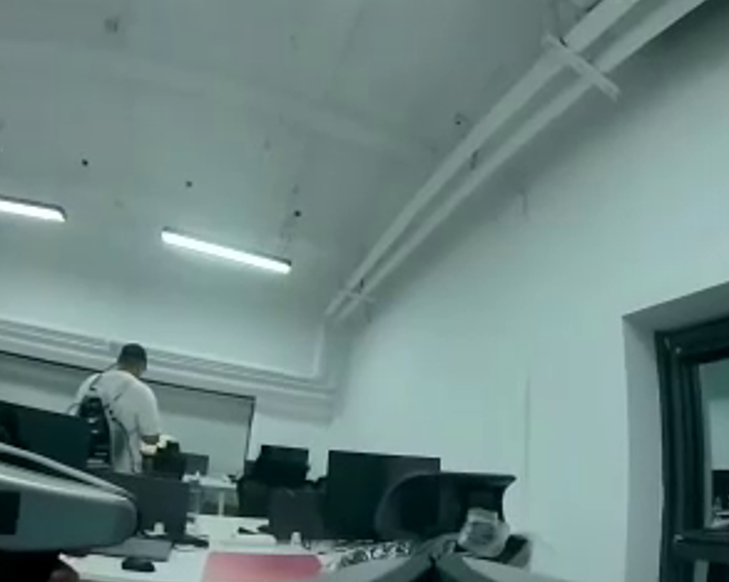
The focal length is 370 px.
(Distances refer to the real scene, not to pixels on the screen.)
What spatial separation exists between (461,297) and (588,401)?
1345 millimetres

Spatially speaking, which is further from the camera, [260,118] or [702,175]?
[260,118]

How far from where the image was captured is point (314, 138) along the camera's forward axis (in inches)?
116.47

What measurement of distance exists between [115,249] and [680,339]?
17.275 feet

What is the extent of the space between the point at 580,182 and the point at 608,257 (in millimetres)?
509

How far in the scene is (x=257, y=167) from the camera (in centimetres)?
334.4

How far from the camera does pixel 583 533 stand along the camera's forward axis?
104.1 centimetres

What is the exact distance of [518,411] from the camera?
5.360ft

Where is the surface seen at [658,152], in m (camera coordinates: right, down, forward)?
(1.166, -0.644, 1.267)

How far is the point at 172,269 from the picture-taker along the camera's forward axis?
4.463 meters

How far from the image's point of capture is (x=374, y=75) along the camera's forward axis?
7.801ft

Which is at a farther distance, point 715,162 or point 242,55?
point 242,55

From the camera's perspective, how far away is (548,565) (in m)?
1.135

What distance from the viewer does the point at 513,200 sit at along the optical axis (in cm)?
223.6

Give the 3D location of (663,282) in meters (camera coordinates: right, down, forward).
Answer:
(1.054, -0.082, 1.095)

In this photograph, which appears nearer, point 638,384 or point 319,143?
point 638,384

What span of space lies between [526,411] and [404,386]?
152.8cm
